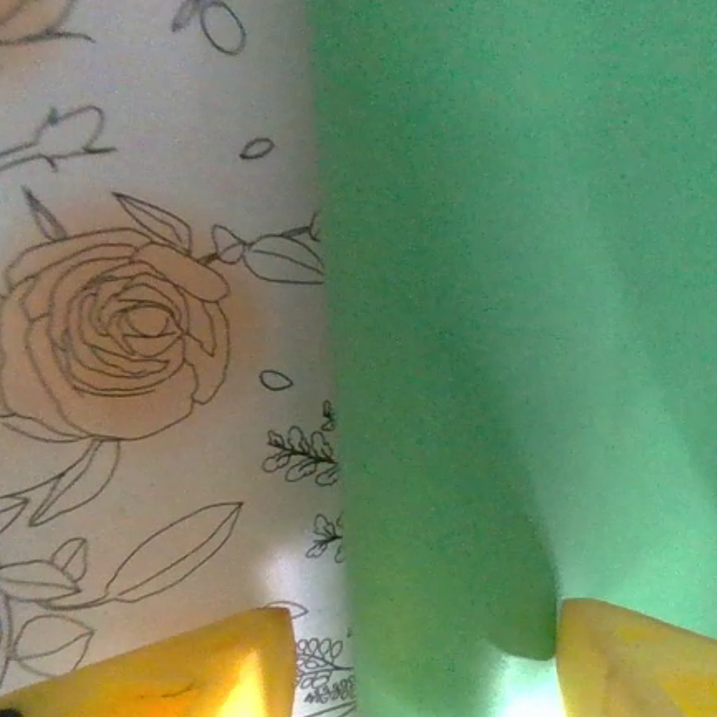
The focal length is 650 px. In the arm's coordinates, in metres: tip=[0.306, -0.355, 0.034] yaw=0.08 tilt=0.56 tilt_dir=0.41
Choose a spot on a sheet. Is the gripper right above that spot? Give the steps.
Sheet: at (608, 282)
Going straight down, the gripper lands at: (397, 604)
Offset right in the picture ≈ 0.033 m
Offset up in the picture ≈ 0.049 m
Picture right, in the arm's axes = (cos(yaw), sin(yaw)) = (cos(0.08), sin(0.08)) = (0.997, 0.080)
Picture up, in the arm's axes = (-sin(yaw), cos(yaw)) = (-0.080, 0.997)
Move = offset right * picture right + offset up * picture up = 0.033 * (0.997, 0.080) + 0.049 * (-0.080, 0.997) = (0.029, 0.051) m
Target = tip + move = (0.306, -0.355) + (0.029, 0.051) = (0.335, -0.304) m
Length of the move = sqrt(0.029^2 + 0.051^2) = 0.059 m
Lined up (within 0.02 m)? 0.059 >= 0.02, so no
